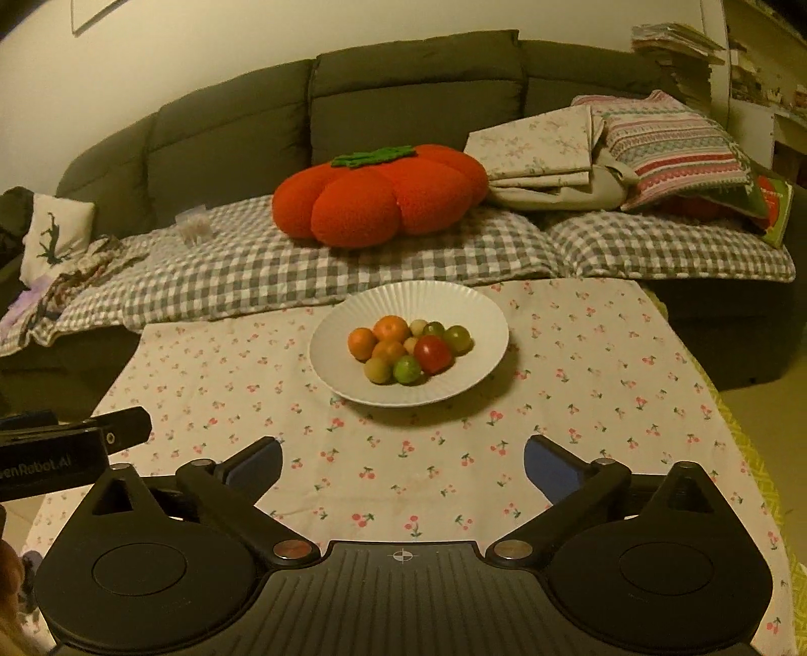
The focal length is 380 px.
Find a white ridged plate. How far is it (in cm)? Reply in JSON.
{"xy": [449, 304], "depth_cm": 45.5}
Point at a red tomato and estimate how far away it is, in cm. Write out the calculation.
Position in the image: (433, 351)
Edge pixels: (421, 337), (443, 369)
Size in the image = sqrt((443 - 421)^2 + (369 - 337)^2) = 39 px
Real size ≈ 3.9 cm
Depth = focal length * real size / size in the image = 380 * 3.9 / 39 = 38.0 cm
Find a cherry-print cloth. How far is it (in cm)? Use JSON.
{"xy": [595, 372], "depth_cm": 36.9}
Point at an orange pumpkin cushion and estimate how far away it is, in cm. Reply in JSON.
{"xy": [351, 201], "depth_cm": 49.3}
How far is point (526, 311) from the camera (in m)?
0.471
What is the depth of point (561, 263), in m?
0.520
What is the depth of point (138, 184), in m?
0.939
